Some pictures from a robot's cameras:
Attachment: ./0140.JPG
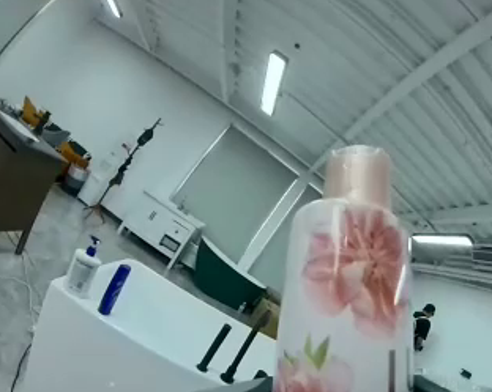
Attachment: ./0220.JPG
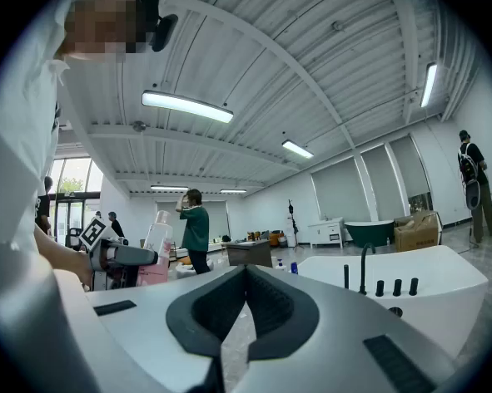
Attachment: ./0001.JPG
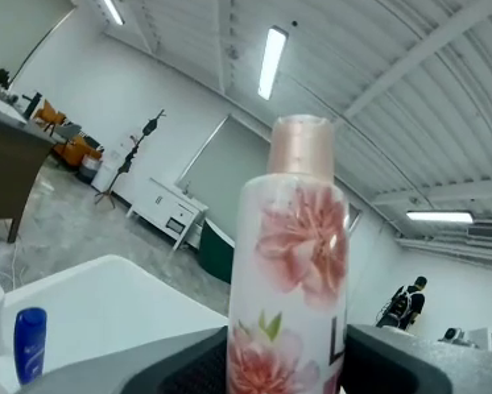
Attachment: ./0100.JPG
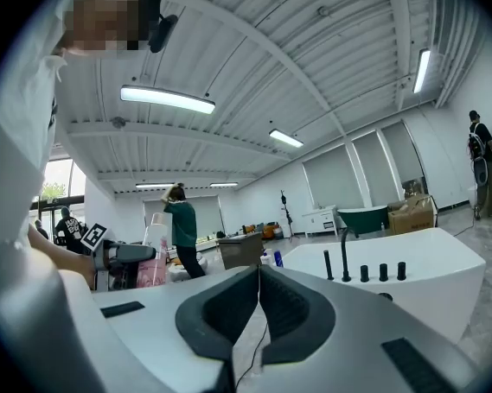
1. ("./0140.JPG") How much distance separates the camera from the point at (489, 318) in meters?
1.92
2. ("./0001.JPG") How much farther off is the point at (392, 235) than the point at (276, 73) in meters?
1.65
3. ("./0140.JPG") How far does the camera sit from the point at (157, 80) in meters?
4.77
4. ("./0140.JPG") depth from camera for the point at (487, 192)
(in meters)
1.76
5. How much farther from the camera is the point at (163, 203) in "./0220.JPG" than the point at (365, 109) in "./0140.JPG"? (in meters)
2.33
